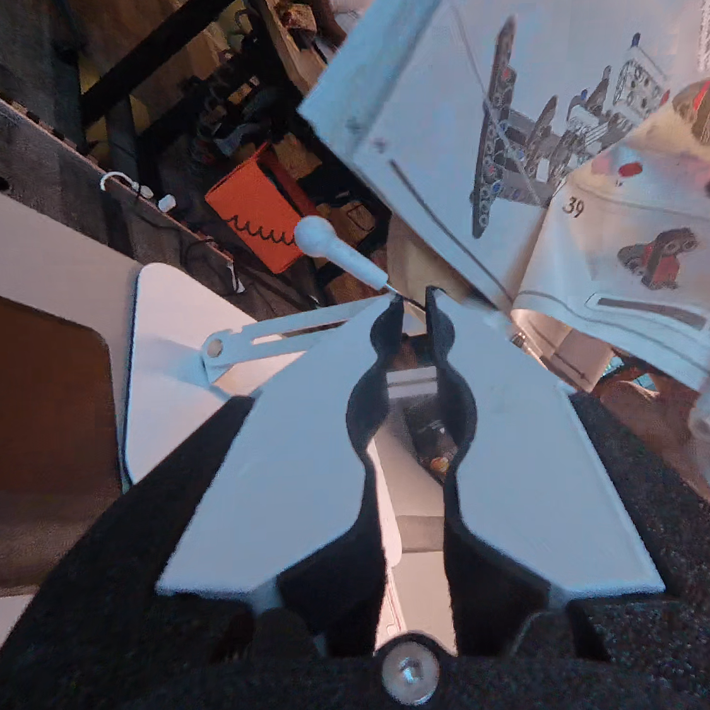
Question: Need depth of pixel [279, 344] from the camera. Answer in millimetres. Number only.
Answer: 270

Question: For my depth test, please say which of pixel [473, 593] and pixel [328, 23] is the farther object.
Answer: pixel [328, 23]

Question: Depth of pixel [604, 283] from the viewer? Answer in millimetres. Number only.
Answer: 153

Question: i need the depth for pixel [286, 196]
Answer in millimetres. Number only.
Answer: 2241

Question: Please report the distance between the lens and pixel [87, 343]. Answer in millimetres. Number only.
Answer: 253

